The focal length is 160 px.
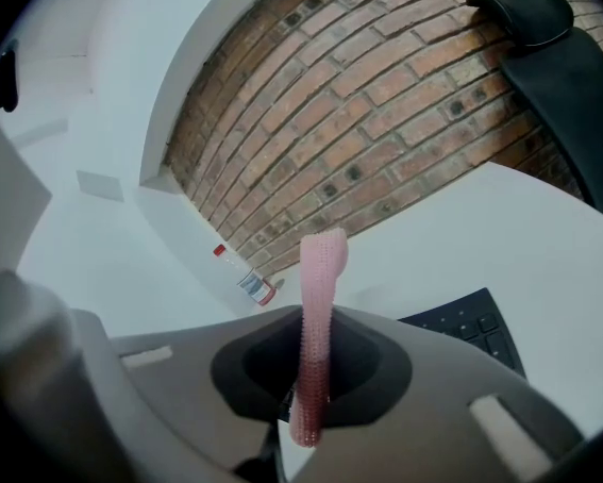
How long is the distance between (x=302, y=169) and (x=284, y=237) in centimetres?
24.0

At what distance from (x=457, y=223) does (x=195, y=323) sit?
31.61 inches

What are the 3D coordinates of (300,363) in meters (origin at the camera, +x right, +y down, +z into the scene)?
(-0.002, 0.077, 0.089)

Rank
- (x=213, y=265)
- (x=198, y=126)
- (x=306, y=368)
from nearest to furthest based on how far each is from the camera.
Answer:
1. (x=306, y=368)
2. (x=198, y=126)
3. (x=213, y=265)

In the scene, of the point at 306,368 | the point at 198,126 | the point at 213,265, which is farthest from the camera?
the point at 213,265

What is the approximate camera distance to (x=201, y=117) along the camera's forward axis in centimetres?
39.9

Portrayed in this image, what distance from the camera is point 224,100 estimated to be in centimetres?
34.7

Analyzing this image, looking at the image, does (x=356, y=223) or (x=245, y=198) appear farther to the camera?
(x=245, y=198)

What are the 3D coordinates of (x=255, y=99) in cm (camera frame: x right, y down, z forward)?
(-13.1, -36.9, 32.5)

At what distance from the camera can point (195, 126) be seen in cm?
42.3

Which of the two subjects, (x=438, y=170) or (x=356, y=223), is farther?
(x=356, y=223)

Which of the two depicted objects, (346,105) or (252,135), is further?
(252,135)

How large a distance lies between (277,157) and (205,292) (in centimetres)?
54.8

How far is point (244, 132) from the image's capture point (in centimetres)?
38.8

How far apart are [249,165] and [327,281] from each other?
1.524 ft

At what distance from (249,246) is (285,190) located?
30.3cm

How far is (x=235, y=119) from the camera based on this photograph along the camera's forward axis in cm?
37.3

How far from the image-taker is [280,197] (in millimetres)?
464

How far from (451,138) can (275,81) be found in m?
0.439

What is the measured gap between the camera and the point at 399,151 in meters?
0.284

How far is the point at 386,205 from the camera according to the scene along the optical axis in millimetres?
364

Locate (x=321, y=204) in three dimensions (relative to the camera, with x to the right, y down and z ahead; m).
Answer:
(0.055, -0.102, 0.429)

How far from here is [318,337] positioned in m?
0.086
